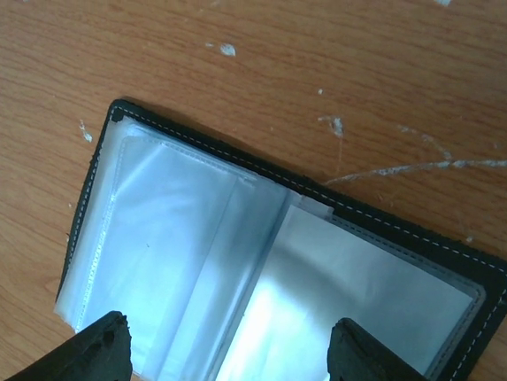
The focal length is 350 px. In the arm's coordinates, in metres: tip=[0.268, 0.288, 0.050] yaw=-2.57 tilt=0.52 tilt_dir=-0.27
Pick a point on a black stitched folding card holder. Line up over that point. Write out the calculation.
Black stitched folding card holder: pixel (233, 261)
Going straight down, the gripper lands at: (263, 294)
Error right in the picture ≈ -0.010 m
Error up in the picture ≈ 0.011 m
Picture right, in the arm's axes = (cos(yaw), sin(yaw)) = (cos(-2.57), sin(-2.57)) = (-0.841, -0.541)
Picture up, in the arm's axes = (-sin(yaw), cos(yaw)) = (0.541, -0.841)
Move = error right × picture right + error up × picture up = -0.010 × (-0.841, -0.541) + 0.011 × (0.541, -0.841) = (0.014, -0.004) m
Goal = tip + move = (0.268, 0.288) + (0.014, -0.004) = (0.282, 0.284) m
Distance to move = √(0.014² + (-0.004)²) = 0.015 m
Lined up already (within 0.02 m)? 0.015 < 0.02, so yes
